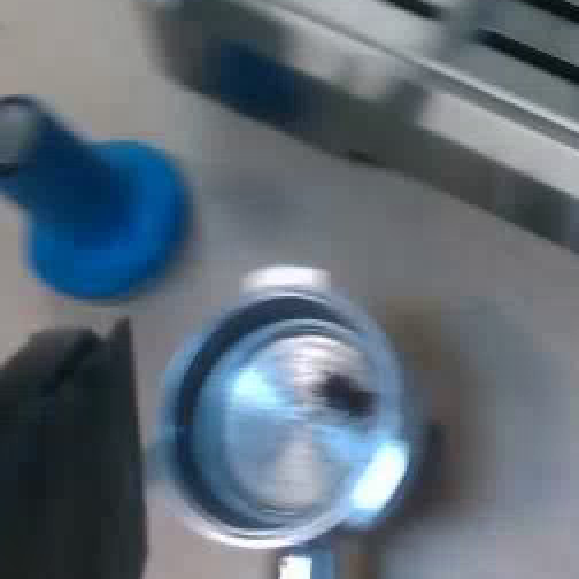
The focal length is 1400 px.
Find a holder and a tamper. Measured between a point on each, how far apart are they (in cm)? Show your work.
Holder: pixel (286, 437), depth ~ 34.3 cm
Tamper: pixel (90, 207), depth ~ 39.9 cm
Offset in the image plane ~ 8.0 cm
Depth offset = 39.9 - 34.3 = 5.6 cm
Distance = sqrt(offset in the image plane**2 + depth offset**2) = sqrt(8.0**2 + 5.6**2) = 9.8 cm
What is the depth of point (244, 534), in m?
0.31
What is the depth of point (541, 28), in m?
0.36
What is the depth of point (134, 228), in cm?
41.1
